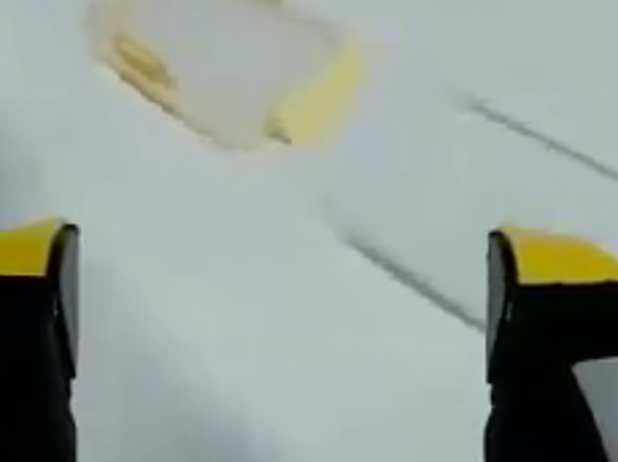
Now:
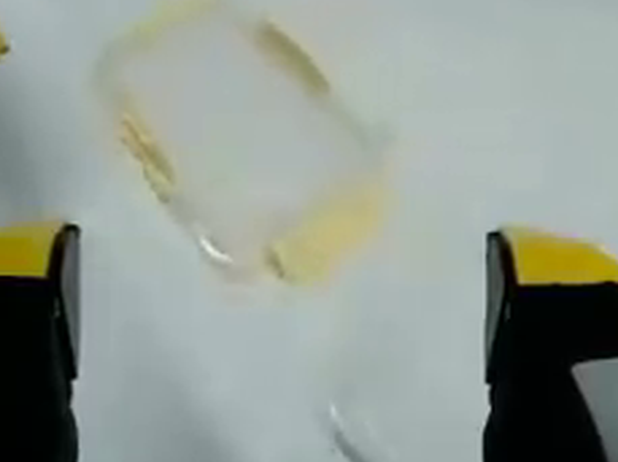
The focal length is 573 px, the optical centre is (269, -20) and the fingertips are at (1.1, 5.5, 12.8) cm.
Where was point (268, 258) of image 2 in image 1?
[265, 130]
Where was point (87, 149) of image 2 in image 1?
[91, 85]
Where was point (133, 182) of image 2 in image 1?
[137, 101]
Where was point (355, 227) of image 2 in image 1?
[334, 98]
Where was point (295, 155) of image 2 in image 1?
[271, 53]
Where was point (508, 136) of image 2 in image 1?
[447, 17]
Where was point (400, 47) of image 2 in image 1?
out of view
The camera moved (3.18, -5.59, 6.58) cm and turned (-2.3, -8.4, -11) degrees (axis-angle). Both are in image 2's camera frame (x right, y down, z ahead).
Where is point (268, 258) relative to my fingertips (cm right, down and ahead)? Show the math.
Match in image 1: (265, 130)
Lens distortion: too large to triangulate
Depth ≈ 24.6 cm
Right of the camera ≈ -0.1 cm
Down from the camera ≈ 13.0 cm
Offset = (right, down, depth) - fingertips = (-0.1, 13.0, 24.6) - (1.1, 5.5, 12.8) = (-1.2, 7.5, 11.8) cm
Between the fingers? no
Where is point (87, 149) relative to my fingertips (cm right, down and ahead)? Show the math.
Match in image 1: (91, 85)
Lens distortion: large, but it mostly cancels out here
With the camera's turn undone = (91, 85) rotated by (2.3, 8.4, 11) degrees = (166, 32)
Parallax in y = 32 - 149 = -117 px
Pixels from centre = 32 - (-20) = 52 px
Depth = (focal length · move down - pixels from centre · move ahead) / parallax = (573 · (-5.59) - 52 · 6.58) / (-117) = (-3203.07 - 342.16) / (-117) = -3545.23 / (-117) = 30.3 cm
Right of the camera ≈ -10.3 cm
Down from the camera ≈ 9.6 cm
Offset = (right, down, depth) - fingertips = (-10.3, 9.6, 30.3) - (1.1, 5.5, 12.8) = (-11.4, 4.1, 17.5) cm
Between the fingers? no
